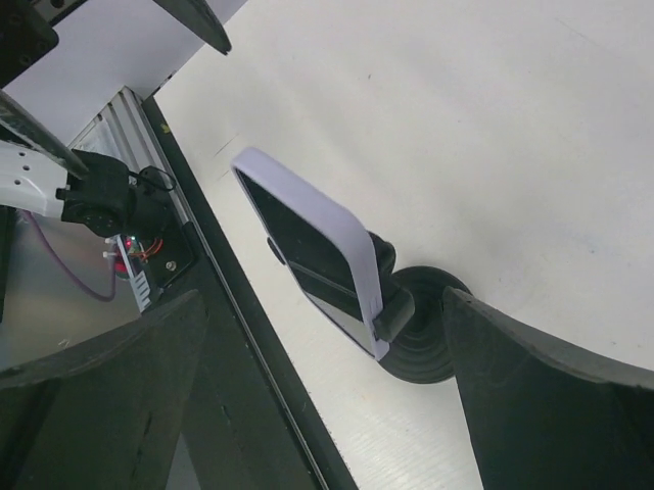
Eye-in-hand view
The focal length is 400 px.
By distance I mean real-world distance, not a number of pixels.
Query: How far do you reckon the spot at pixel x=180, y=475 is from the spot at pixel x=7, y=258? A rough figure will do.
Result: 55 cm
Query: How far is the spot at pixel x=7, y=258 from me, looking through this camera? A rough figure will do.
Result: 72 cm
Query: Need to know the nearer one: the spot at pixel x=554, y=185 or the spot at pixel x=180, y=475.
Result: the spot at pixel x=554, y=185
